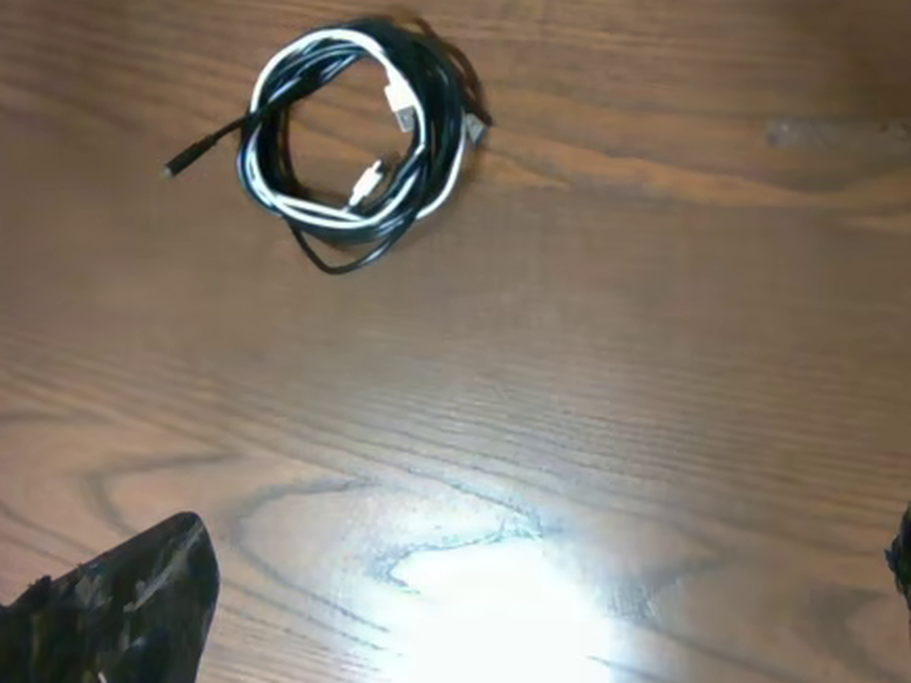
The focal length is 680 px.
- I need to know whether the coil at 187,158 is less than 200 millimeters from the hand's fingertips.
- No
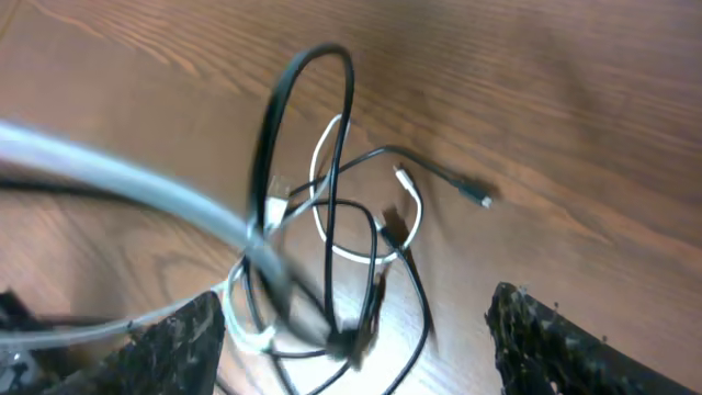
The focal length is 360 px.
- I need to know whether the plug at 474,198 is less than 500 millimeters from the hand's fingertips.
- Yes
